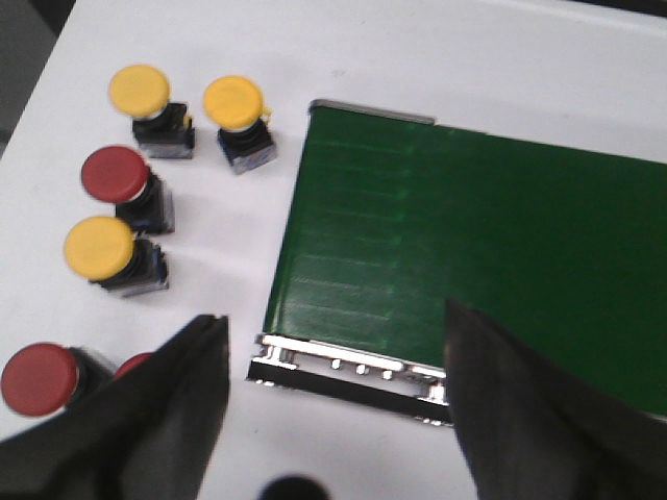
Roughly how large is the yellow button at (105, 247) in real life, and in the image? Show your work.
Physical size ≈ 3.8 cm
Edges: (64, 247), (132, 247)
Size in pixels = 132 - 64 = 68 px
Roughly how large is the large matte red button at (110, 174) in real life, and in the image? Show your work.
Physical size ≈ 3.8 cm
Edges: (81, 174), (148, 174)
Size in pixels = 148 - 81 = 67 px
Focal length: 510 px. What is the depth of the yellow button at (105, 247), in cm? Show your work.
Distance = focal length * physical size / size in pixels = 510 * 3.8 / 68 = 28.5 cm
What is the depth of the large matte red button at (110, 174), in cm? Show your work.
Distance = focal length * physical size / size in pixels = 510 * 3.8 / 67 = 28.9 cm
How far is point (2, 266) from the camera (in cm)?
36.1
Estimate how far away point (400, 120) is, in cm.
32.0
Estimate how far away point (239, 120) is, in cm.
31.5
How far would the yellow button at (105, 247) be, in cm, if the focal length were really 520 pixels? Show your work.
Distance = focal length * physical size / size in pixels = 520 * 3.8 / 68 = 29.1 cm
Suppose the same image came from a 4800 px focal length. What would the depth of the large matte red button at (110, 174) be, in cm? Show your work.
Distance = focal length * physical size / size in pixels = 4800 * 3.8 / 67 = 272.2 cm
